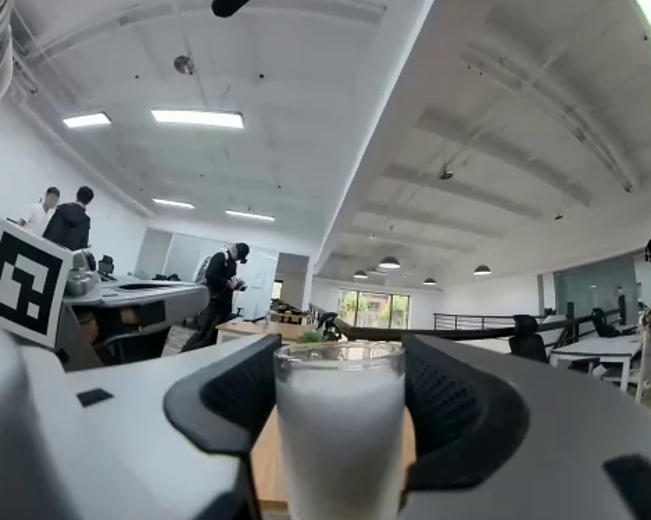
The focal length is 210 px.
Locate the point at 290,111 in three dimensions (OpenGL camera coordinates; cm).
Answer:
(-53.8, 215.3, -262.1)

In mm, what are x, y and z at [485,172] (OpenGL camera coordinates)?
(3072, 1625, -3195)

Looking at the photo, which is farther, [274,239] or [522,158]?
[274,239]

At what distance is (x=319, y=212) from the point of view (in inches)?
237.27

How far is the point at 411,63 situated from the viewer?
62.2 centimetres

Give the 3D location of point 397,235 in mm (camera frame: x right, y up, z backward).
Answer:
(2348, 790, -6567)

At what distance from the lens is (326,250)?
4.370 meters

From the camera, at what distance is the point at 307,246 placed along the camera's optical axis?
6119 millimetres

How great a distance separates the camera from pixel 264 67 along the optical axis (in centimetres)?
190.9

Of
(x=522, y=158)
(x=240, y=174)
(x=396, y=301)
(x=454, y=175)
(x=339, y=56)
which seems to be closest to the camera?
(x=339, y=56)

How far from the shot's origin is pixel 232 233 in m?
5.844

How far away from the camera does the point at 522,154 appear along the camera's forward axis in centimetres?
236.5

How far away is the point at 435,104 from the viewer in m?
2.062

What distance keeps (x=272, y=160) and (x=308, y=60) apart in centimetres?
223.5

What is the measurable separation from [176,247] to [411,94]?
266.22 inches

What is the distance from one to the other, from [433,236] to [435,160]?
3682mm

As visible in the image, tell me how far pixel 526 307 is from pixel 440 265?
3975 millimetres

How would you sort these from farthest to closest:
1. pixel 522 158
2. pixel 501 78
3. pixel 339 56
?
pixel 522 158, pixel 339 56, pixel 501 78

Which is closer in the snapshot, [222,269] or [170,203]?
[222,269]

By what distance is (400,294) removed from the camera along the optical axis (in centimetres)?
834.7

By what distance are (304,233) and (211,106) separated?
4108 millimetres

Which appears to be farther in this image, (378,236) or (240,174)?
(378,236)

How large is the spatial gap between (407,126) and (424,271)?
842.8 cm
